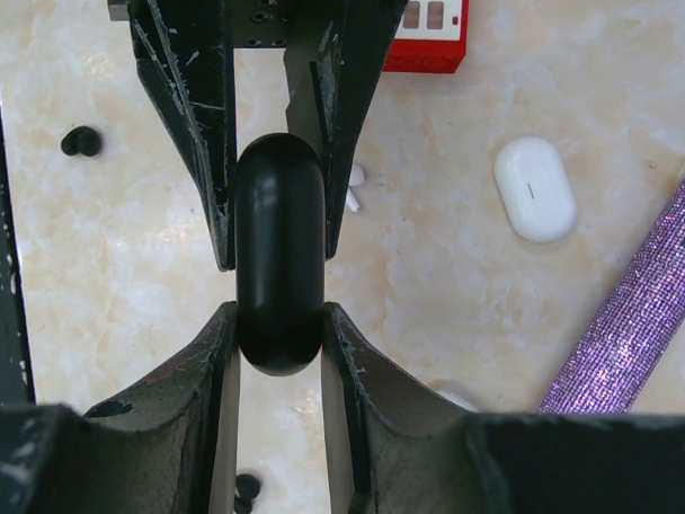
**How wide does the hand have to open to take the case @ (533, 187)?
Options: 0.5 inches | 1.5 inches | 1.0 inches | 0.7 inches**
1.5 inches

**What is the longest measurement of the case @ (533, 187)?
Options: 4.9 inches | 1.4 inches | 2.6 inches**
2.6 inches

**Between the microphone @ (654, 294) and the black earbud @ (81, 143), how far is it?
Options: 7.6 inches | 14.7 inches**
14.7 inches

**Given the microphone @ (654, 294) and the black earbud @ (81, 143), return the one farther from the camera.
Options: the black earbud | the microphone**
the black earbud

